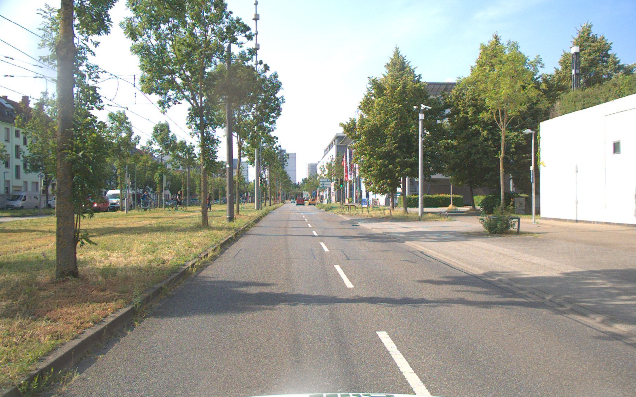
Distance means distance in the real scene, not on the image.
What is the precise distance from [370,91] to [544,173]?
14.9 m

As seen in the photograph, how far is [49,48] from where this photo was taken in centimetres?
790

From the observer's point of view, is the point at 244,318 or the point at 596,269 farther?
the point at 596,269

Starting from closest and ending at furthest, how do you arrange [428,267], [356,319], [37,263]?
[356,319] < [37,263] < [428,267]

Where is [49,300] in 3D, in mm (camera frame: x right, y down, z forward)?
(-3416, 1258, 6675)

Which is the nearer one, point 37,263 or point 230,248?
point 37,263

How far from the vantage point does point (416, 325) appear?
6367mm

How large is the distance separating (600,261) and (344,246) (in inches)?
282

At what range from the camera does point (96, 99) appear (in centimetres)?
790

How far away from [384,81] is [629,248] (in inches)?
1058

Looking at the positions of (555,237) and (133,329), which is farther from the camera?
(555,237)

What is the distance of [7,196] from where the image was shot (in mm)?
66493

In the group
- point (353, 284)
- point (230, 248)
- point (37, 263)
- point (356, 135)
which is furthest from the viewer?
point (356, 135)

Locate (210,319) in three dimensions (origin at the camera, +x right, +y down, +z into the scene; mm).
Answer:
(-1390, 1462, 6608)

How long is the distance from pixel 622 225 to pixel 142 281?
21.5 m

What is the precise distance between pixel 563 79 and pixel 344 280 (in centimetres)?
3606

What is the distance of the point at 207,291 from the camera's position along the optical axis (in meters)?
8.37

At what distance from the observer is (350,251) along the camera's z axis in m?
15.0

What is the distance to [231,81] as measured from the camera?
20.4 metres

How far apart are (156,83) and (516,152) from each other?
26.8 meters

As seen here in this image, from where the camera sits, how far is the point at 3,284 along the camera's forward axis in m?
8.03

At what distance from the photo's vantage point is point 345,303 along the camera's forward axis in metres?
7.76

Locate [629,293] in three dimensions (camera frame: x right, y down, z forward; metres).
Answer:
(4.81, 1.48, 8.41)
